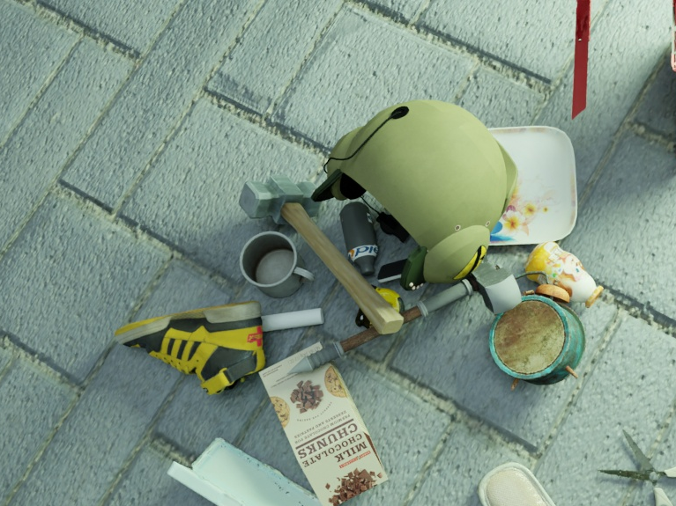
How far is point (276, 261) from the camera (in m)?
1.146
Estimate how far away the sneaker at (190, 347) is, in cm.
116.1
